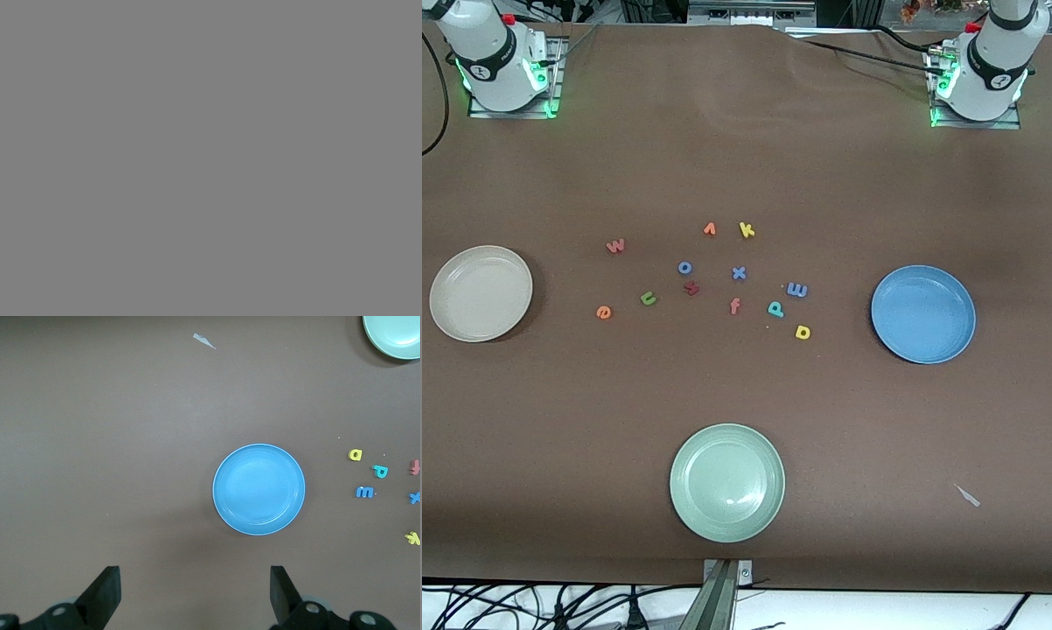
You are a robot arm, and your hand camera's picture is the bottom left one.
The fingertips would draw level with the blue plate at (x=258, y=488) after a forward move of 39.3 cm.
